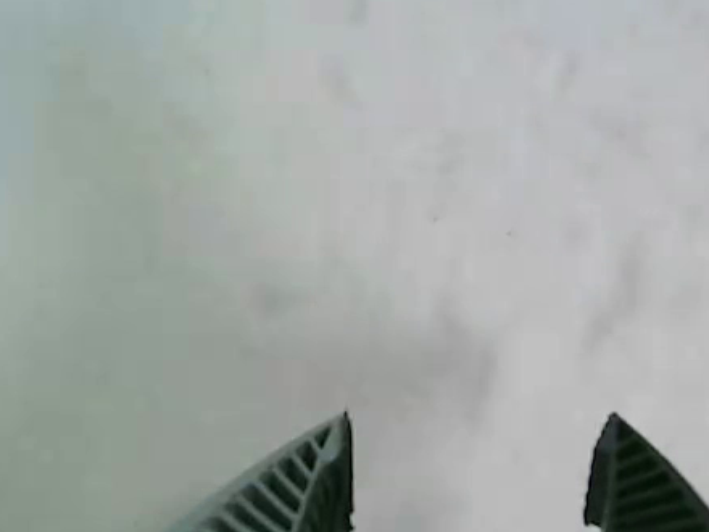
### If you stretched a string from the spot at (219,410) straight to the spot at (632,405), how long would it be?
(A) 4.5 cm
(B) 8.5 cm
B

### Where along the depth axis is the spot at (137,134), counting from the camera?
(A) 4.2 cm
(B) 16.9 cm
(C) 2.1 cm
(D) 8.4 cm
B

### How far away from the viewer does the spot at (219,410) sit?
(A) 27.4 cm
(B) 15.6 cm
B

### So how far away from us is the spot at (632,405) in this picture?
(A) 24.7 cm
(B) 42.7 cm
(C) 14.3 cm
C

